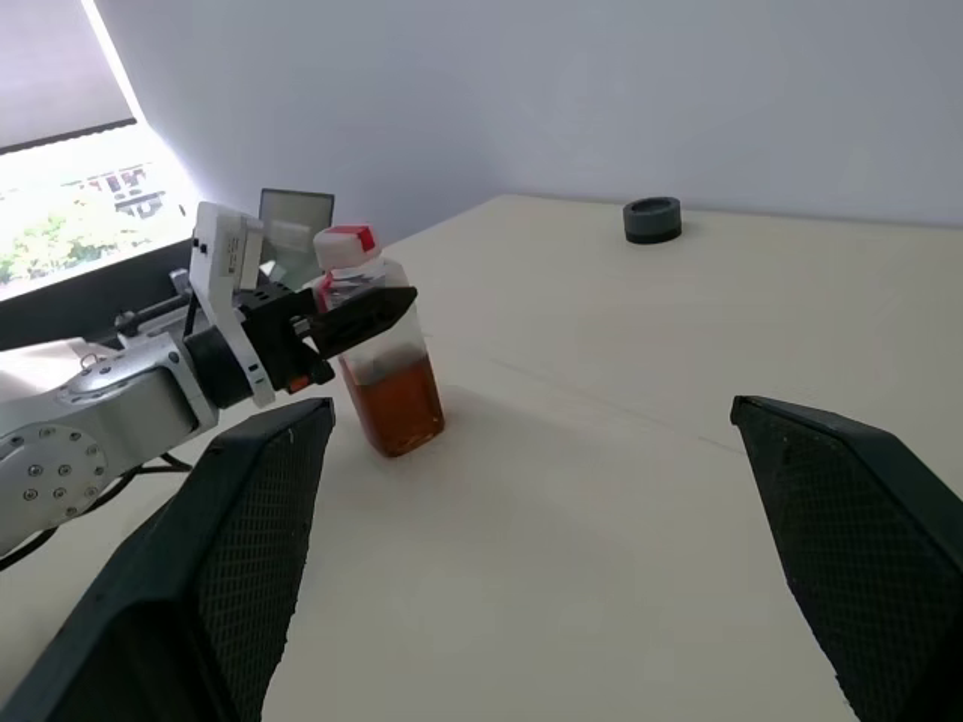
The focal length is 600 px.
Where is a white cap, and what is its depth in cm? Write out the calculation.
Location: (342, 247)
Opposite edges: (315, 251), (374, 242)
Span in the image = √((374 − 315)² + (251 − 242)²) = 60 px
Real span ≈ 3.8 cm
Distance = focal length × real span ÷ span in the image = 600 × 3.8 ÷ 60 = 38.0 cm
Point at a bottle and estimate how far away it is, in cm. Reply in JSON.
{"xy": [388, 376], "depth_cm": 40.3}
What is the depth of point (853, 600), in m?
0.071
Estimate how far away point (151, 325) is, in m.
0.354
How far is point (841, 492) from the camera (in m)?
0.074
